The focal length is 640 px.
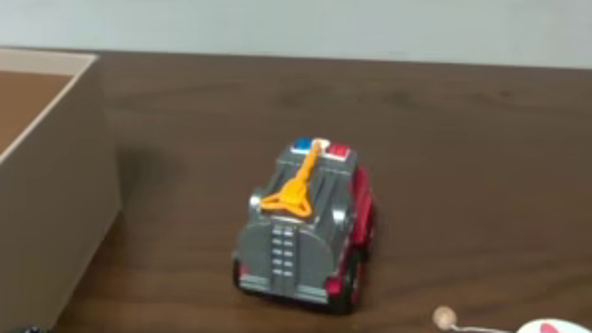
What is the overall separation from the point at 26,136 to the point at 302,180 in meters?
0.122

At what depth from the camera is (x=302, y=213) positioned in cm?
29.2

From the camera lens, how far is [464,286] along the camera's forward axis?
35.0cm

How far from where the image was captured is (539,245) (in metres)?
0.380

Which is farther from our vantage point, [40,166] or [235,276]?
[235,276]

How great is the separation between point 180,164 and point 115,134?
6.7cm

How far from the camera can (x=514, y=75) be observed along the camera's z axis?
0.593 meters

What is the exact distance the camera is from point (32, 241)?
29.5cm

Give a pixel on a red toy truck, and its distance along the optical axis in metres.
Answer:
(308, 227), 0.293 metres

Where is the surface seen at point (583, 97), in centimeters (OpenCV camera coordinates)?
(26.0, -6.2, 55.8)

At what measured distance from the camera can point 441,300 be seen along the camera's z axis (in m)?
0.341

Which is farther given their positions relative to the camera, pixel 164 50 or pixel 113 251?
pixel 164 50

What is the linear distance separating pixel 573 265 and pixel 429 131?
169 millimetres

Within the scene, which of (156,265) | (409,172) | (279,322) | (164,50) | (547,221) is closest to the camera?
(279,322)

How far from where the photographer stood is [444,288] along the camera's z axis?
1.142 ft

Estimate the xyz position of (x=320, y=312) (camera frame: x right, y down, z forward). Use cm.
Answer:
(1.3, 7.6, 33.4)

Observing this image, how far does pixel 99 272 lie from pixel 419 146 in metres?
0.243

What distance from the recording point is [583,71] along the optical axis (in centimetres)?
60.5
